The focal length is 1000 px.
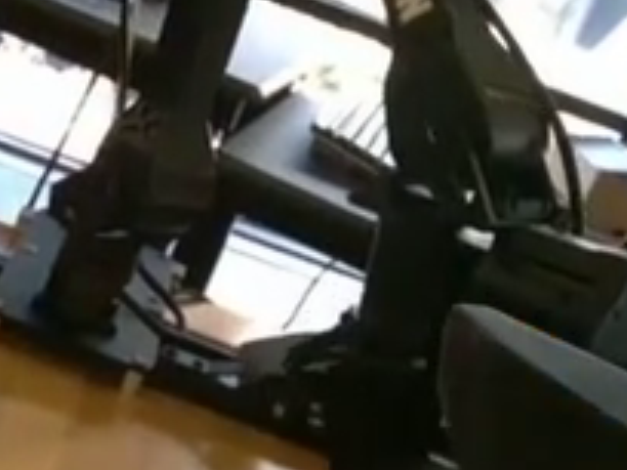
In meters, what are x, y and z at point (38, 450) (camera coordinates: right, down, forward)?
(-0.168, 0.132, 0.593)

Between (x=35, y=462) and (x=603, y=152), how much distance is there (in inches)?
134.77

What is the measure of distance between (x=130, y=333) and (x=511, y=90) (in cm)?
33.4

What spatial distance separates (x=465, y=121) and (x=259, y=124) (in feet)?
2.382

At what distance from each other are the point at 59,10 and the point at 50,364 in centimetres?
58.0

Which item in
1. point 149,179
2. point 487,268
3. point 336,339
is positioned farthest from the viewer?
point 149,179

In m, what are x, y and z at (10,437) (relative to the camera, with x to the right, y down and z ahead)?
(-0.186, 0.126, 0.594)

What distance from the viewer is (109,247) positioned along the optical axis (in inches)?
26.57

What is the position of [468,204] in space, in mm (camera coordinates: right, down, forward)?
(73, -16, 522)

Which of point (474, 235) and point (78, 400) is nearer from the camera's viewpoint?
point (474, 235)

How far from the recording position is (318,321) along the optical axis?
3.792ft

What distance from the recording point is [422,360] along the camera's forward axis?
540 millimetres

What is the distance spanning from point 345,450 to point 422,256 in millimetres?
117

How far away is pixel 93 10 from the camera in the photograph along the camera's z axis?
3.771 ft

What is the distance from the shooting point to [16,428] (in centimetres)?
60.2

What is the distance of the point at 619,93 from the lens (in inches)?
149.93

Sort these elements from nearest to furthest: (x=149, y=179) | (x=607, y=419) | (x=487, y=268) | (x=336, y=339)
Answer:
(x=607, y=419), (x=487, y=268), (x=336, y=339), (x=149, y=179)

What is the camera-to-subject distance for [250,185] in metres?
1.108

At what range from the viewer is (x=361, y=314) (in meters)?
0.561

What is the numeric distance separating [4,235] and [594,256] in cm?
48.1

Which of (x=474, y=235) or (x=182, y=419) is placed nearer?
(x=474, y=235)

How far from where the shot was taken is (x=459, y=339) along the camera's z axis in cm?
11.0

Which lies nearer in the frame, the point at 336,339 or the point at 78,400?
the point at 336,339
